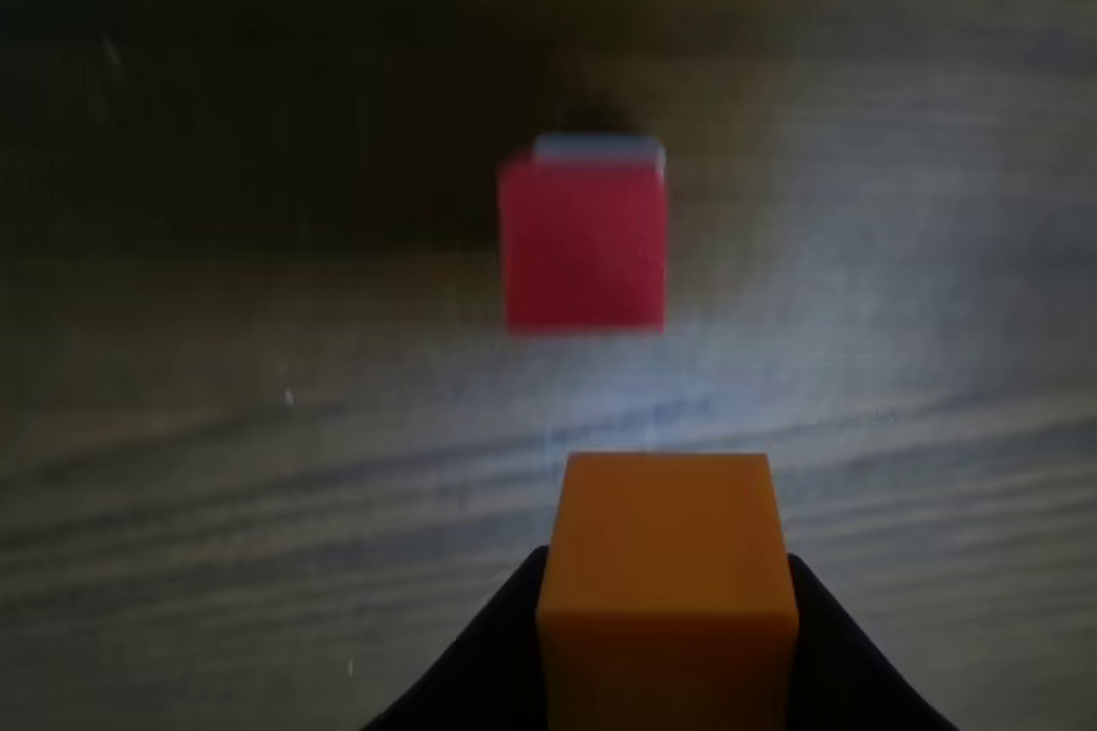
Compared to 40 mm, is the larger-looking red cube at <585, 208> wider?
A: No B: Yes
A
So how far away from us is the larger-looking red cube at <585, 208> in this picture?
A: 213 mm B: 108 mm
B
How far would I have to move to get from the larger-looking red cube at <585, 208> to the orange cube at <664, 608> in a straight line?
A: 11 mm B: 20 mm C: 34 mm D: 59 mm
D
